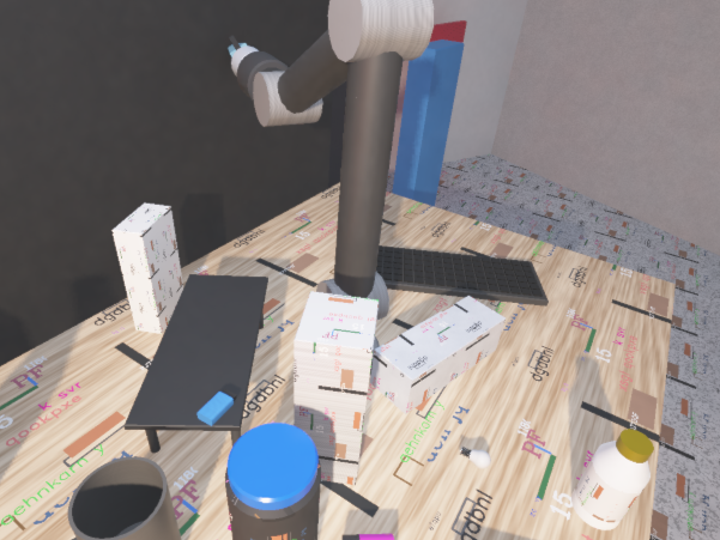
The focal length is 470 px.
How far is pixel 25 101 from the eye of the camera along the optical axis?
601 millimetres

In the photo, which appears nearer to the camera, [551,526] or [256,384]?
[551,526]

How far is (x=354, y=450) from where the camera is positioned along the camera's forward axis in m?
0.494

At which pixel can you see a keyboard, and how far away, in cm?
(460, 275), 87.0 cm

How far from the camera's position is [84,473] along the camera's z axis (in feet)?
1.683

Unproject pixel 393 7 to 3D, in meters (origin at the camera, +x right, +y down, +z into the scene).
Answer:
(0.029, -0.226, 0.410)

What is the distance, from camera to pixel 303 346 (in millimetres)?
422

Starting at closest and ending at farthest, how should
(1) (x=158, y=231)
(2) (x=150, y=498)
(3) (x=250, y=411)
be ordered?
(2) (x=150, y=498), (3) (x=250, y=411), (1) (x=158, y=231)

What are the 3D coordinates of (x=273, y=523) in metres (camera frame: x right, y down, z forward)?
(-0.068, 0.201, 0.374)

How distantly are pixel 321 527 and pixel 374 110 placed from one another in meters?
0.424

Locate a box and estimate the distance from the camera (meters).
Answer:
[150, 266], 0.643 meters

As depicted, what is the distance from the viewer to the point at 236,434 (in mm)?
529

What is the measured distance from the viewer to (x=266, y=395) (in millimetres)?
623

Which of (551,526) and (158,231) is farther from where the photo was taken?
(158,231)

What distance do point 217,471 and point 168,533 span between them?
0.119m

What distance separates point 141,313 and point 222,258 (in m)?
0.227

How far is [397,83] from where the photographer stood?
1.511 ft

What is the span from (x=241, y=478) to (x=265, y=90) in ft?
1.503

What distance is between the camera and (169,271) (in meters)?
0.701

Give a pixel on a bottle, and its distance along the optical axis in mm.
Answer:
(613, 480), 472 mm
